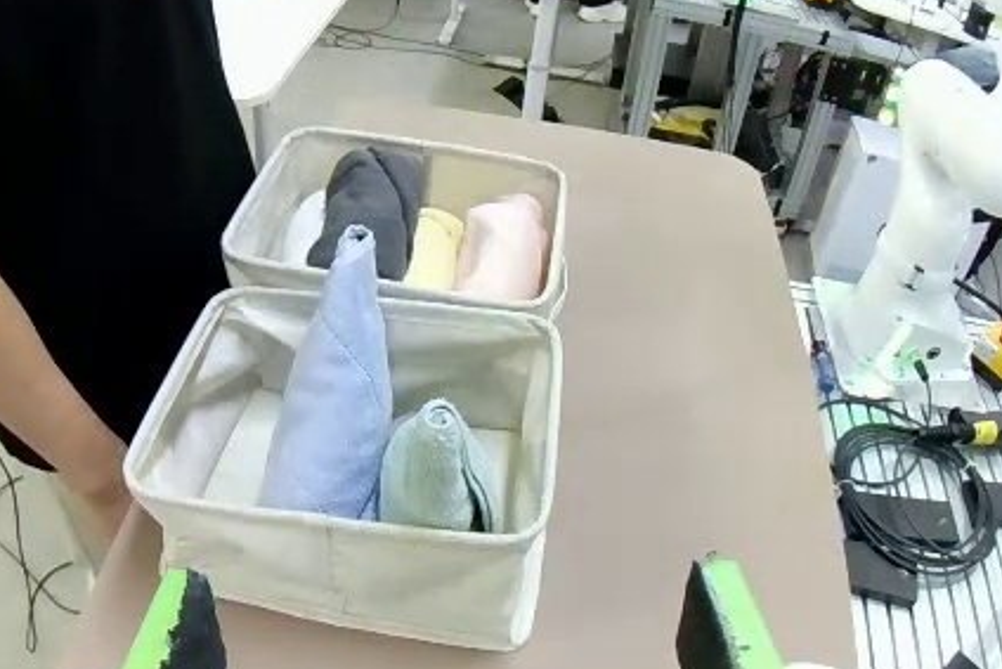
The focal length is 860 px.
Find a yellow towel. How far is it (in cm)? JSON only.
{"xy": [440, 232], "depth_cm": 83.0}
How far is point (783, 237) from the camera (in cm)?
252.2
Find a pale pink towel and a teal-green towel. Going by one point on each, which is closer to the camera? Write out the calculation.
Pale pink towel: pixel (504, 256), depth ≈ 76.4 cm
Teal-green towel: pixel (436, 473), depth ≈ 51.6 cm
Compare the depths: 51.6 < 76.4
Closer: teal-green towel
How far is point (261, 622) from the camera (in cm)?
59.5
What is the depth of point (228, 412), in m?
0.713
